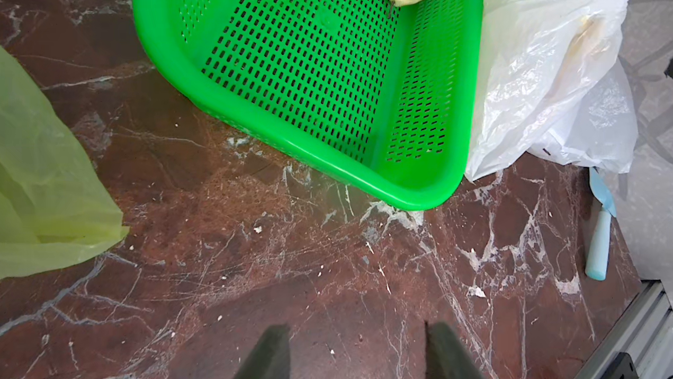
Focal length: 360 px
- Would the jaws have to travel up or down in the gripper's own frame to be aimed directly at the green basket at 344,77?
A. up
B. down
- B. down
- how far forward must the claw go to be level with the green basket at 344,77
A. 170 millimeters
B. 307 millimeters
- B. 307 millimeters
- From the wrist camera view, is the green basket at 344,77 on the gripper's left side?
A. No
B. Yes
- B. Yes
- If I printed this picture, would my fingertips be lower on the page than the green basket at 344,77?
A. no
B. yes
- B. yes
